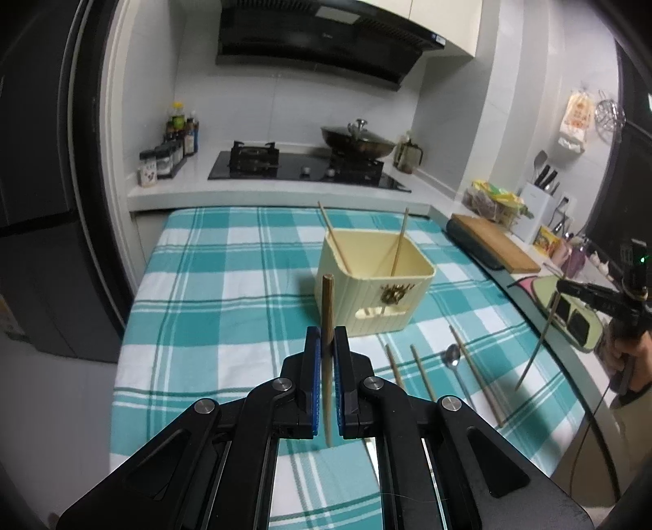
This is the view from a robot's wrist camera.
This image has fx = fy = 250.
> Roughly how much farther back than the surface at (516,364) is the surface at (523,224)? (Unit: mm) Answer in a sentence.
With the surface at (516,364) set to zero depth, the surface at (523,224) sits at 430 mm.
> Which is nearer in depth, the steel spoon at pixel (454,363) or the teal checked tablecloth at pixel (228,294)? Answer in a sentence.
Between the steel spoon at pixel (454,363) and the teal checked tablecloth at pixel (228,294), the one that comes first in depth is the steel spoon.
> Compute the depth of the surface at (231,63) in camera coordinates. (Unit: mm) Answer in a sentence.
In this image, the depth of the surface at (231,63) is roughly 786 mm.
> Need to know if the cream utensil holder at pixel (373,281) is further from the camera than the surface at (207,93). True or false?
False
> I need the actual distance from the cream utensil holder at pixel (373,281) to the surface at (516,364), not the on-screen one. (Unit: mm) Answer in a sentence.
The distance separating the cream utensil holder at pixel (373,281) and the surface at (516,364) is roughly 381 mm.
